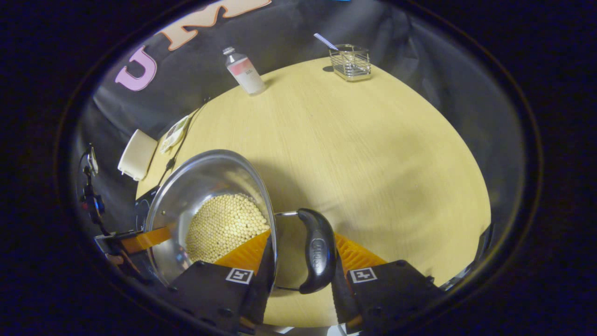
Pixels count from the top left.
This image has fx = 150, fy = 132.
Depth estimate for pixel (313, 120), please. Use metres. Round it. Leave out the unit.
0.26
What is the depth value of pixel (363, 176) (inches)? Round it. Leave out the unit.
7
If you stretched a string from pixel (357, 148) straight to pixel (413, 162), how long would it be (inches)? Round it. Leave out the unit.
3
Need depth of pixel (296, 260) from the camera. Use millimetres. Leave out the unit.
159
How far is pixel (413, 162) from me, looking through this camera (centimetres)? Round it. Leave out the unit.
17
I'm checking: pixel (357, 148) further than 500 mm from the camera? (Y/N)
N
